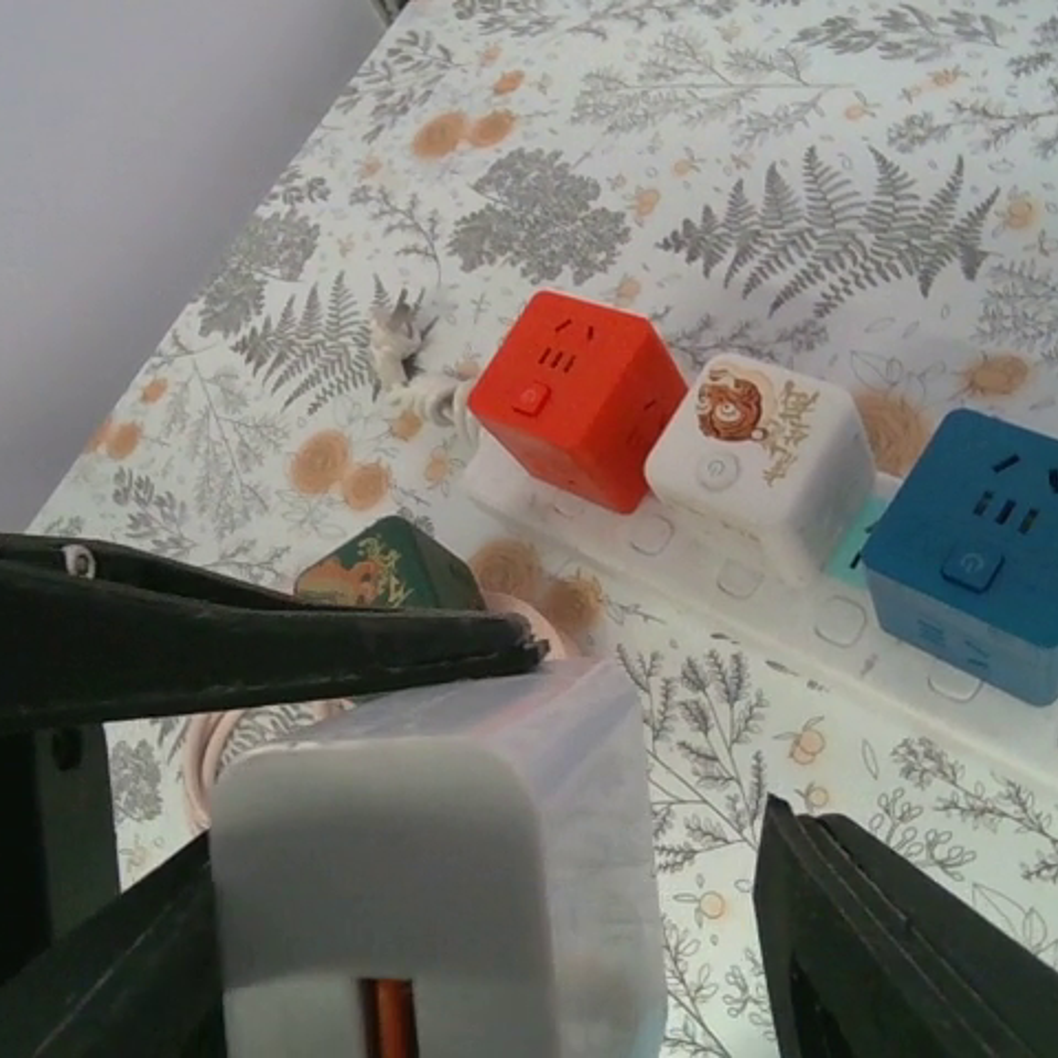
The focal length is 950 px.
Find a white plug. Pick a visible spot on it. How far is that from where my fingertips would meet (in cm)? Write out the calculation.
Where the fingertips would meet: pixel (534, 874), depth: about 9.5 cm
White plug: pixel (761, 461), depth: about 30.9 cm
Forward = object depth - fingertip depth = 30.9 - 9.5 = 21.4 cm
Right of the fingertips: about 7.8 cm
Down from the fingertips: about -5.9 cm
Total distance = sqrt(forward^2 + right^2 + down^2) = sqrt(21.4^2 + 7.8^2 + (-5.9)^2) = 23.5 cm
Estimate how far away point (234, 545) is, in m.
0.534
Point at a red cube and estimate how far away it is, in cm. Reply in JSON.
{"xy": [578, 391], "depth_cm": 35.4}
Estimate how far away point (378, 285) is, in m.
0.574
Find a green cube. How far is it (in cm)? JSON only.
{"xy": [391, 571], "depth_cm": 35.8}
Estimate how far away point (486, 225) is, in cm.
55.4
